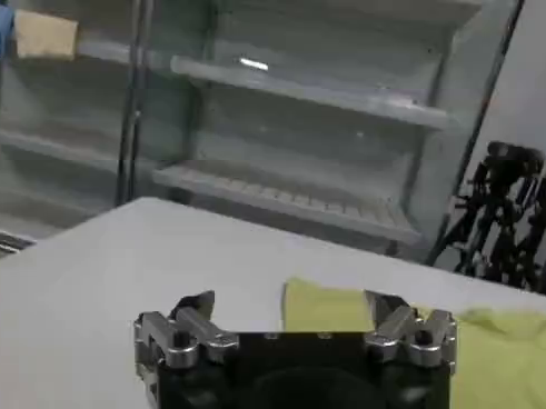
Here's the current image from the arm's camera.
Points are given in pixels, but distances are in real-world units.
The distance of pixel (61, 105) from pixel (144, 240) is about 1.4 metres.
Straight-line distance, pixel (167, 131) to pixel (393, 217): 0.9 metres.
Comparing how far pixel (393, 217) and pixel (25, 85) are from the camera, the nearer is pixel (393, 217).
From where the picture was taken, pixel (167, 131) is about 1.3 metres away.
